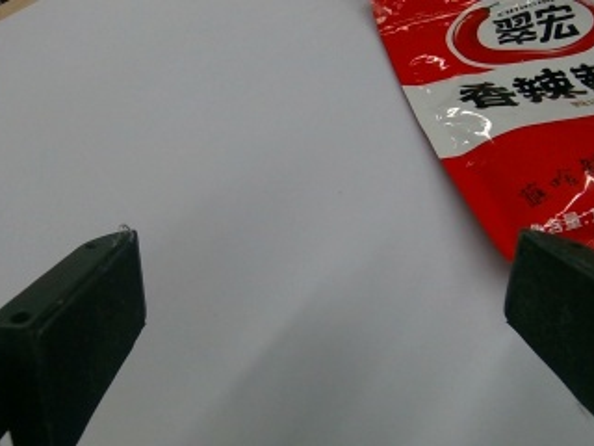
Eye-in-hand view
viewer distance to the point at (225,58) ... 25.4 centimeters.
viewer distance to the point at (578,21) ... 22.4 centimeters.
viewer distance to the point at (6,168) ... 22.0 centimeters.
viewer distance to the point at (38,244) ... 18.7 centimeters.
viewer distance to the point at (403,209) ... 17.6 centimeters.
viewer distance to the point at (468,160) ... 17.8 centimeters.
